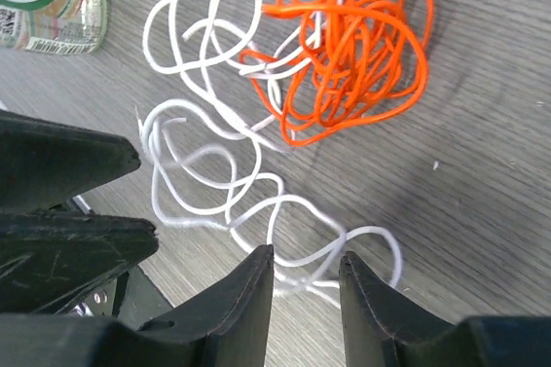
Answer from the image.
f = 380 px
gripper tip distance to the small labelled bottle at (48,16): 22 cm
